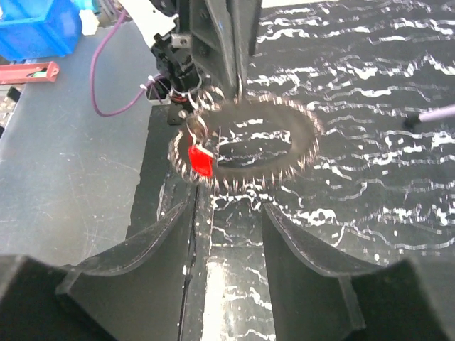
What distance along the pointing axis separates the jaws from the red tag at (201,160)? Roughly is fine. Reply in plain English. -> Projected onto the approach axis, the distance from the fingertips to the red tag at (201,160) comes to 8 centimeters.
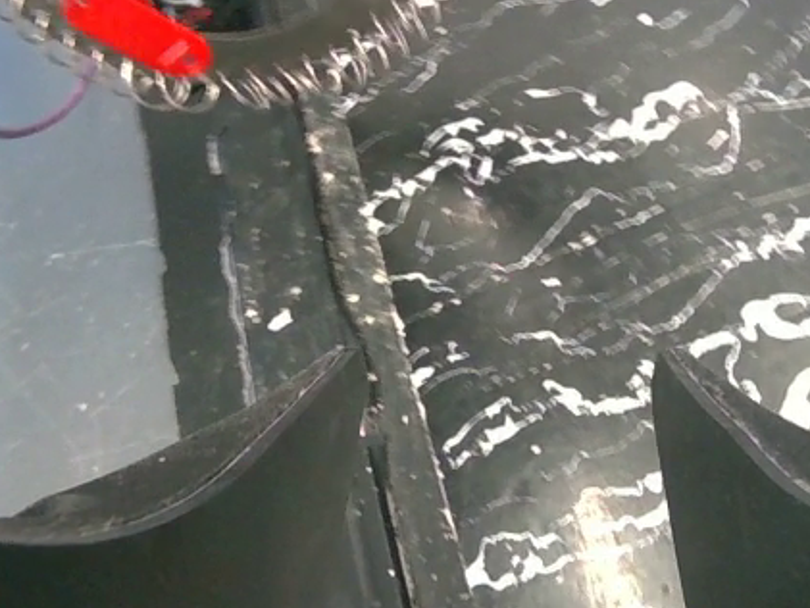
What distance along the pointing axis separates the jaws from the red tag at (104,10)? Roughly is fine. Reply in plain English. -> Projected onto the approach axis, the distance from the fingertips to the red tag at (104,10) comes to 12 centimeters.
